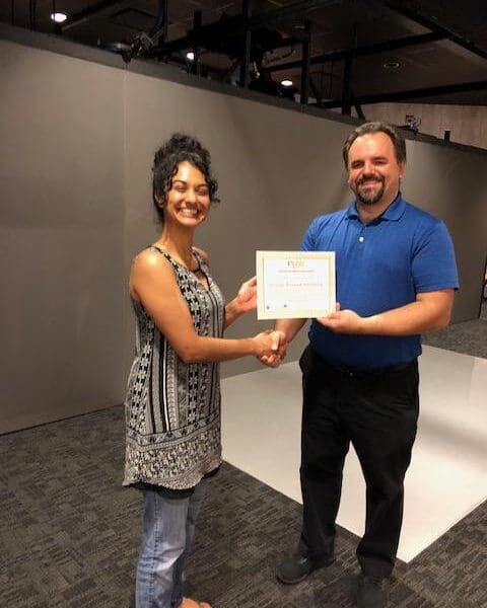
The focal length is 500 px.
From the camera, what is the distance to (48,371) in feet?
9.71

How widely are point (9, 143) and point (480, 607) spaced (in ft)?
9.52

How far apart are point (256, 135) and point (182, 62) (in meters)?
3.26

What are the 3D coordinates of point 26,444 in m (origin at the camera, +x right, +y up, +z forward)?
(-1.19, -0.77, 2.75)

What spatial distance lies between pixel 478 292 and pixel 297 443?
4837mm

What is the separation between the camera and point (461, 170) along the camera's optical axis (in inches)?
236

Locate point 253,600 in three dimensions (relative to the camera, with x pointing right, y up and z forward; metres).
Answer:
(0.03, -1.02, 1.73)

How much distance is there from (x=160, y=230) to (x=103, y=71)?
191cm

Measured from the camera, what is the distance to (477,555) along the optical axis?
2.02m

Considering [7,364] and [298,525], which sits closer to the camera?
[298,525]

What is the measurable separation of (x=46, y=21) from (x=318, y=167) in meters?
3.78

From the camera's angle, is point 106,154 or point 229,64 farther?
point 229,64

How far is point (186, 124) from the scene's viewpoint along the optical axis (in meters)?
3.24

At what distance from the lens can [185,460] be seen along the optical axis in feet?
4.31

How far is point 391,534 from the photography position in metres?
1.71

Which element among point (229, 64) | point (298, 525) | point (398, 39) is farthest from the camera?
point (229, 64)

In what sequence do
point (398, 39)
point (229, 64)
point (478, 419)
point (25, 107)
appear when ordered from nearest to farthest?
point (25, 107), point (478, 419), point (398, 39), point (229, 64)

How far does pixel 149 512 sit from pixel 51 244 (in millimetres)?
1934

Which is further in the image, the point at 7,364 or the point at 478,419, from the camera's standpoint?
the point at 478,419

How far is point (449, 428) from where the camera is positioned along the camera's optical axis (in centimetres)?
330

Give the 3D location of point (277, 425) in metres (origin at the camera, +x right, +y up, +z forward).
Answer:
(0.22, -0.77, 3.18)

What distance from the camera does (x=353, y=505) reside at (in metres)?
2.35

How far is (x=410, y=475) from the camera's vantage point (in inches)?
105
